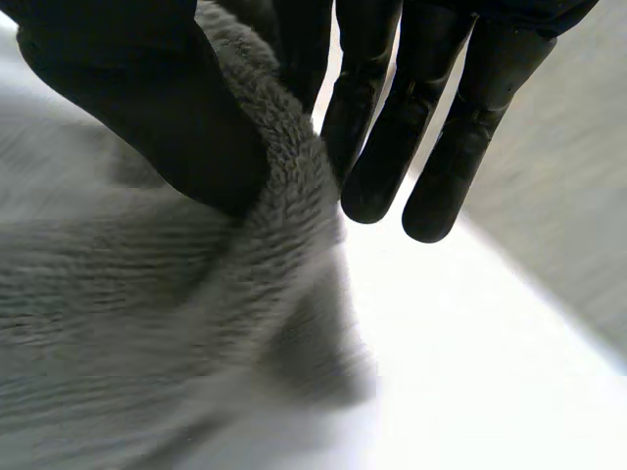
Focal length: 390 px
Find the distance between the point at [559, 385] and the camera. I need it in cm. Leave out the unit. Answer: 36
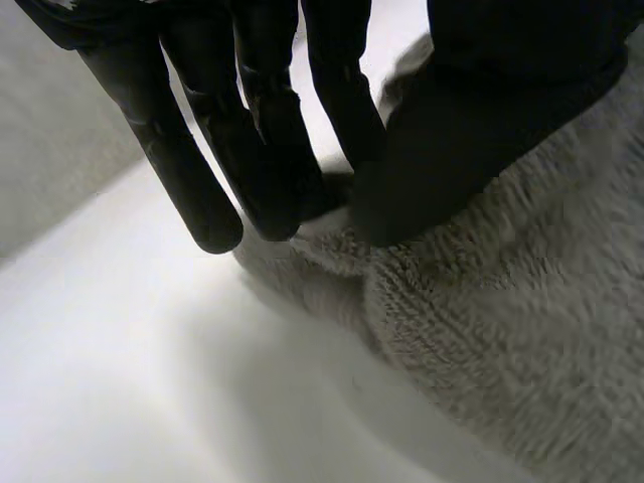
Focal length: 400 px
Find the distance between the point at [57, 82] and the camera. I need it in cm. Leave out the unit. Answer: 49
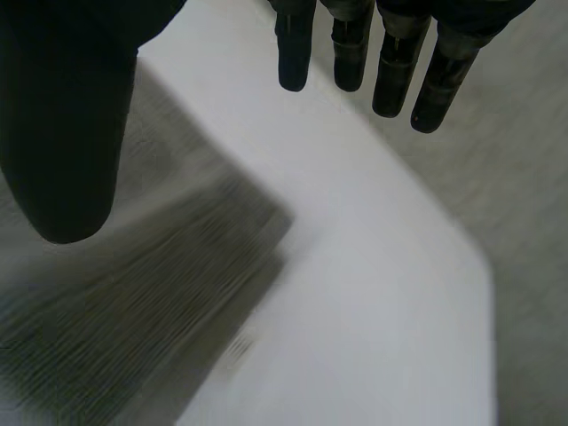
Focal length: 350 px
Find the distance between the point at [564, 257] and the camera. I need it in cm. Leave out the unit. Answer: 56
